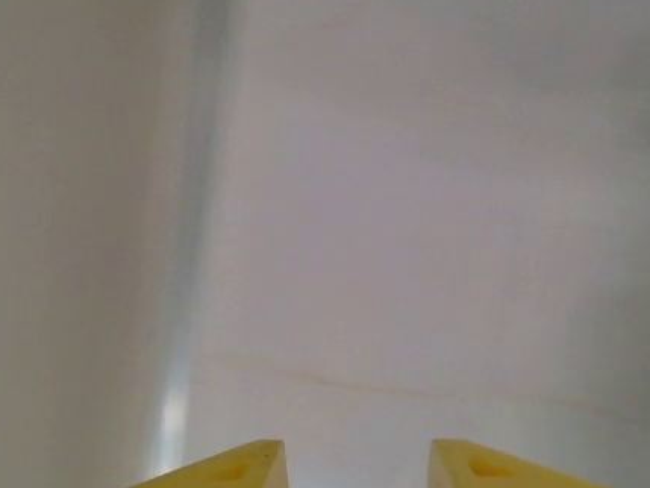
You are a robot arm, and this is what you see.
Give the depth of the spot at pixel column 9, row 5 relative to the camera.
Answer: 0.24m
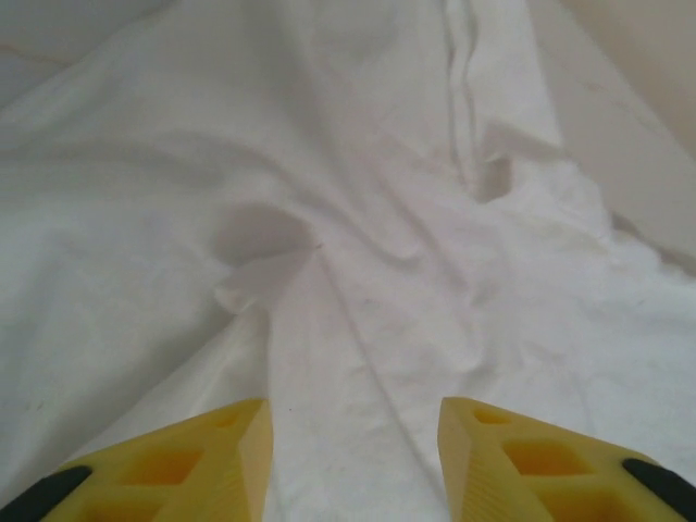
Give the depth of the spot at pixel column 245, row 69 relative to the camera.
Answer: 0.15m
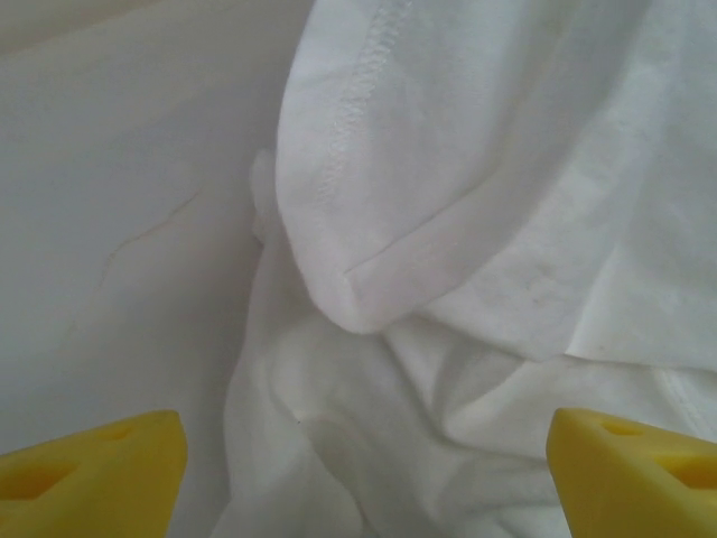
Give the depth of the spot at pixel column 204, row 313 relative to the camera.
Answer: 0.24m
